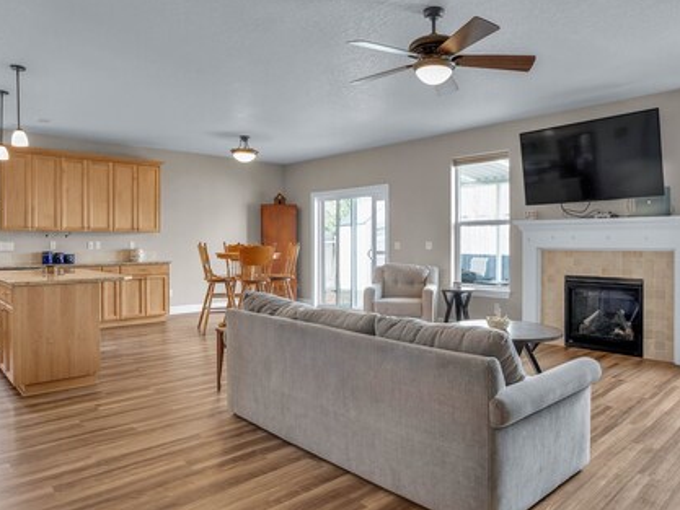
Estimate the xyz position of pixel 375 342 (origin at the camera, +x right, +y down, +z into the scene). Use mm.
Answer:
(176, 420, 2465)

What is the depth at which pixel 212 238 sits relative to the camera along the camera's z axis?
881 cm

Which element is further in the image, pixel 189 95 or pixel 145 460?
pixel 189 95

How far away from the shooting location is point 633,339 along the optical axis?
523 cm

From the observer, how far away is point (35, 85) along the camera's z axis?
15.8 feet

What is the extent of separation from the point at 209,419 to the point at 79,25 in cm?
280

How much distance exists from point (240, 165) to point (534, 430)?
7.71 metres

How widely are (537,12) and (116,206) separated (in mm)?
6186

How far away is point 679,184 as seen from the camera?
485 centimetres

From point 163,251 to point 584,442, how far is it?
697cm

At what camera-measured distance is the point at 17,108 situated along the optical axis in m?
5.55

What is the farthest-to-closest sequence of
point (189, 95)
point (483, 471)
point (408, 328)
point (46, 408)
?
1. point (189, 95)
2. point (46, 408)
3. point (408, 328)
4. point (483, 471)

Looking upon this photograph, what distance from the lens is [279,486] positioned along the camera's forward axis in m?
2.58

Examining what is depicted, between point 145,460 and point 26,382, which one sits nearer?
point 145,460

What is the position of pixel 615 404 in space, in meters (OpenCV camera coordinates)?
(2.02, 1.10, 3.72)

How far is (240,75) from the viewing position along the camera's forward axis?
177 inches

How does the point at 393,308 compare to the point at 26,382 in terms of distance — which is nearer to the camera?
the point at 26,382

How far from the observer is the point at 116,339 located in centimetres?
618

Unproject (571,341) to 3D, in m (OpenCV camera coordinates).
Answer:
(2.59, 0.96, 5.66)

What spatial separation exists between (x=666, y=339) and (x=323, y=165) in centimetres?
579

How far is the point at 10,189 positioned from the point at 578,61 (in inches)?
261

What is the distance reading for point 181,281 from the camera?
841 centimetres

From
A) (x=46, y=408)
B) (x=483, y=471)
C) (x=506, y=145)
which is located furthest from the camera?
(x=506, y=145)
